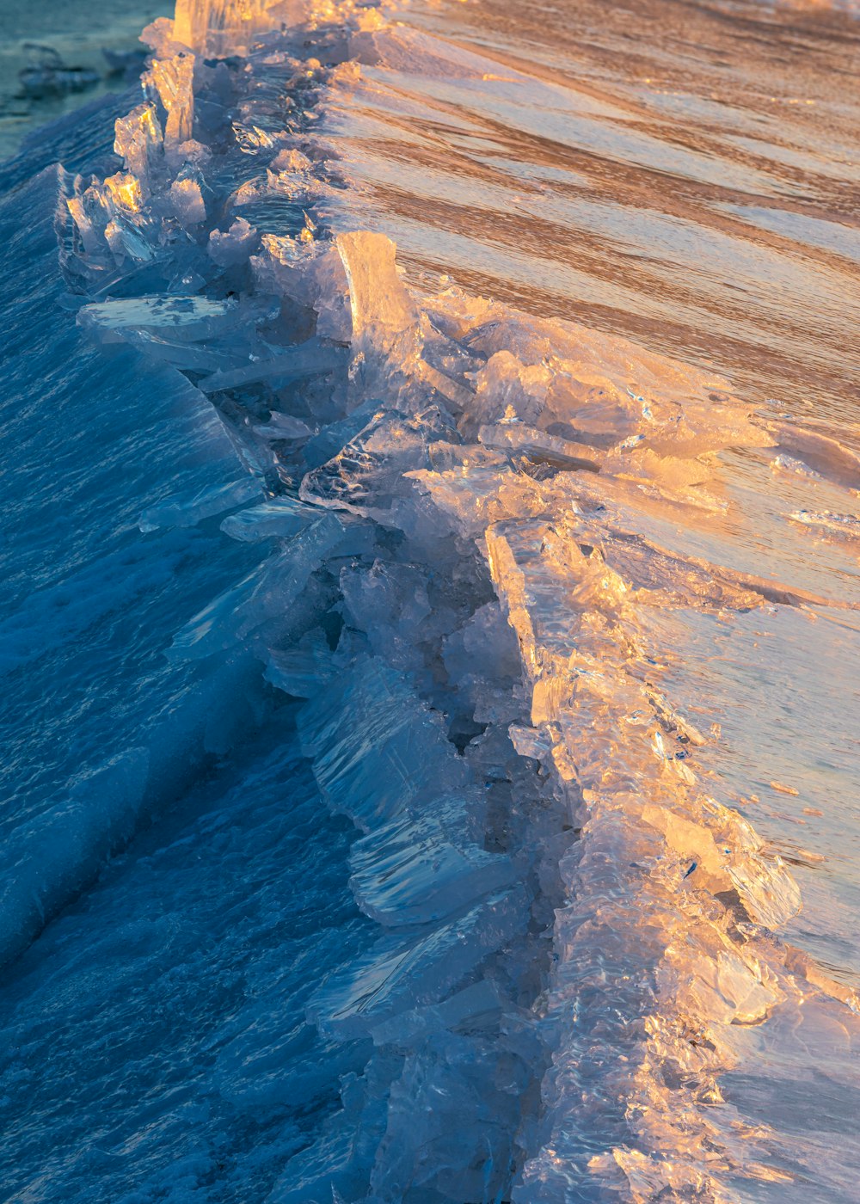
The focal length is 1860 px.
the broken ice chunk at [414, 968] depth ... 3.26 metres
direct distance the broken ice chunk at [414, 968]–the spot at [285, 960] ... 0.44 metres
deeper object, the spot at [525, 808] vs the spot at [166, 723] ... The spot at [166, 723]
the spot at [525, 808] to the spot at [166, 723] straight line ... 0.99 metres
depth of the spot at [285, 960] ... 3.61 metres
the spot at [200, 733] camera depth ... 4.13 metres
